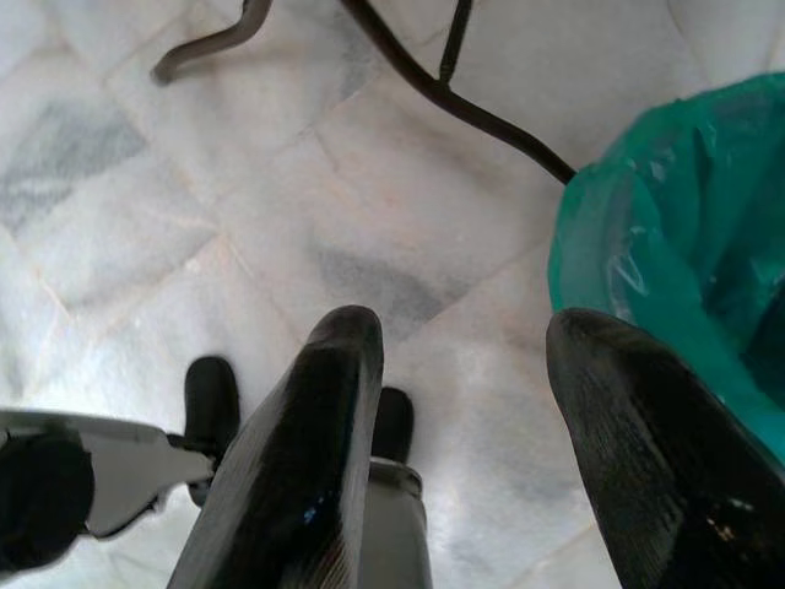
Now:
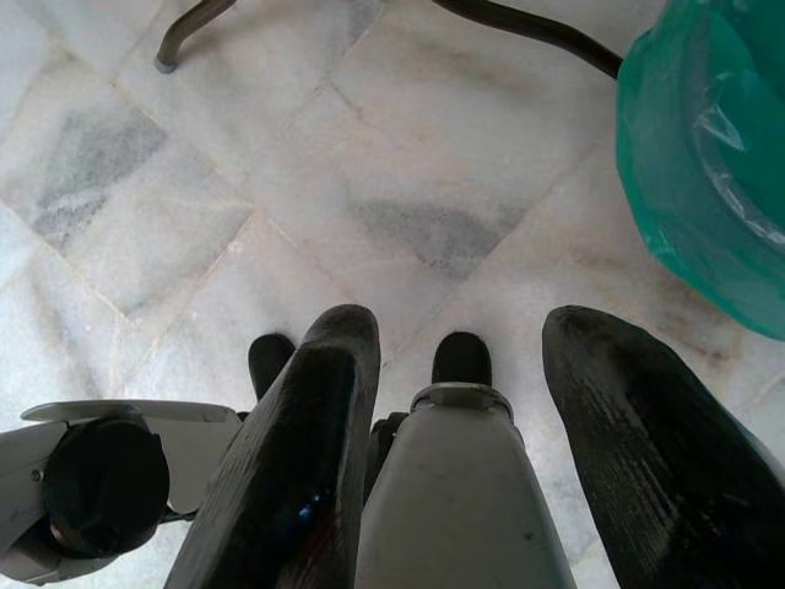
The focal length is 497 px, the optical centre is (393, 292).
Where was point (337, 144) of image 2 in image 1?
[310, 189]
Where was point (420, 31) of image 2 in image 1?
[406, 104]
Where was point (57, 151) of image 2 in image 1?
[31, 134]
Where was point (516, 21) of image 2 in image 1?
[489, 123]
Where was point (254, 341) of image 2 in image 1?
[194, 360]
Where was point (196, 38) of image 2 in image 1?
[196, 61]
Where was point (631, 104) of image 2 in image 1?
[567, 226]
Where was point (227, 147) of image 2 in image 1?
[204, 169]
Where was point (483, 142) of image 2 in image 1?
[444, 217]
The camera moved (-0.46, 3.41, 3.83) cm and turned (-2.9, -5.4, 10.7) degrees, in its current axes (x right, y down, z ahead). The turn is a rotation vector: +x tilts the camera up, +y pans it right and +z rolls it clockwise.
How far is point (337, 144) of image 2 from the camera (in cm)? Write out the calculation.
In image 1: (310, 189)
Lens distortion: small
Corrected for the turn = (310, 189) rotated by (2.9, 5.4, -10.7) degrees = (337, 177)
Disparity in y = 177 - 144 = 33 px
Pixels from centre = 177 - 292 = -115 px
Depth = (focal length × move down - pixels from centre × move ahead) / disparity = (497 × 3.41 - (-115) × 3.83) / 33 = (1694.77 - (-440.45)) / 33 = 2135.22 / 33 = 64.7 cm
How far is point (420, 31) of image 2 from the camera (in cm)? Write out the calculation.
In image 1: (406, 104)
Lens distortion: small
Corrected for the turn = (406, 104) rotated by (2.9, 5.4, -10.7) degrees = (415, 71)
Disparity in y = 71 - 31 = 40 px
Pixels from centre = 71 - 292 = -221 px
Depth = (focal length × move down - pixels from centre × move ahead) / disparity = (497 × 3.41 - (-221) × 3.83) / 40 = (1694.77 - (-846.43)) / 40 = 2541.2 / 40 = 63.5 cm
